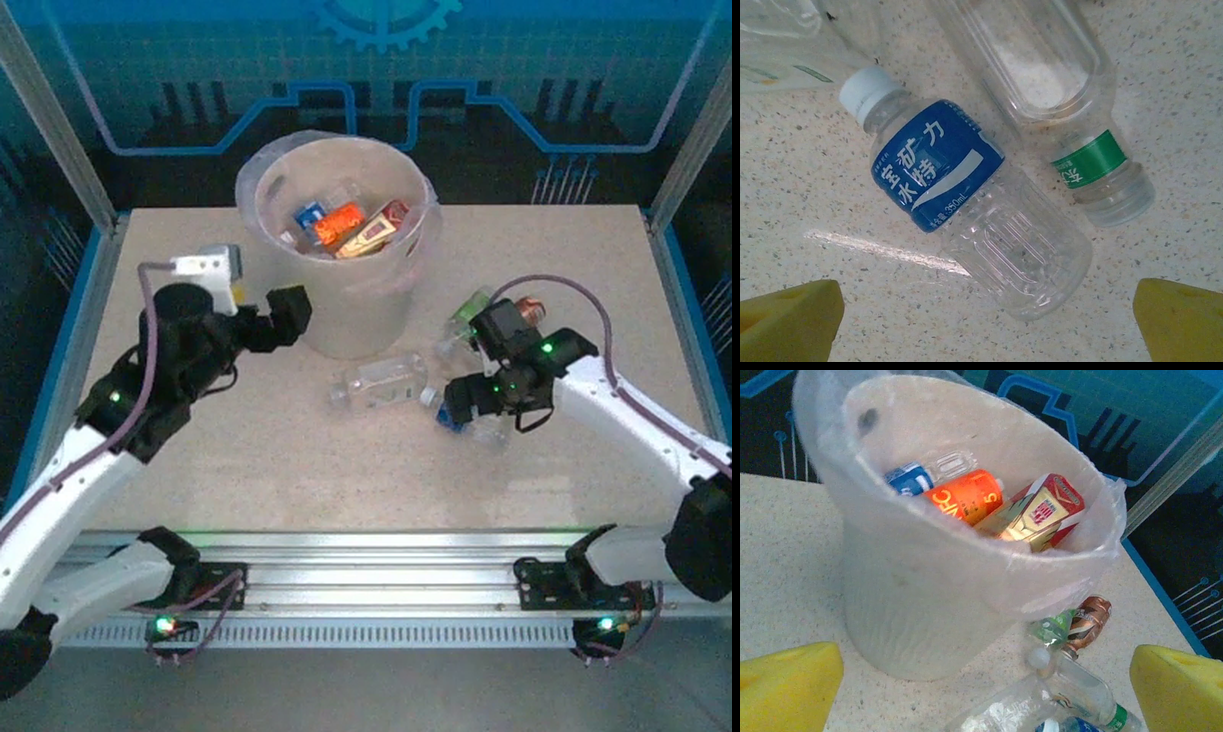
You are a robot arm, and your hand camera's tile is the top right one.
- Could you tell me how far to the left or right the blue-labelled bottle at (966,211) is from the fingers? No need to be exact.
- left 1 centimetre
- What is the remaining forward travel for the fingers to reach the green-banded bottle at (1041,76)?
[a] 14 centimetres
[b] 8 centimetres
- [b]
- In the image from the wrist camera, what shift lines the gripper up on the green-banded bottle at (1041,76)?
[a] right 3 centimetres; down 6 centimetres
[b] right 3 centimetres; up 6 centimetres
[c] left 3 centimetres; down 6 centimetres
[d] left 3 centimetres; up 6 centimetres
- [b]
